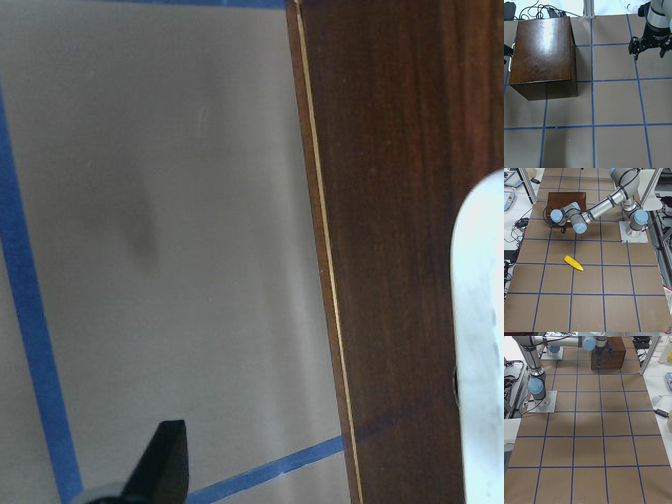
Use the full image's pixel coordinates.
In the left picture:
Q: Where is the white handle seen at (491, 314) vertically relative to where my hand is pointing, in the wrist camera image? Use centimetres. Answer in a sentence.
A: I'd say 4.8 cm up.
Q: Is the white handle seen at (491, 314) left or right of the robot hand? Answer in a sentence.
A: I'm going with right.
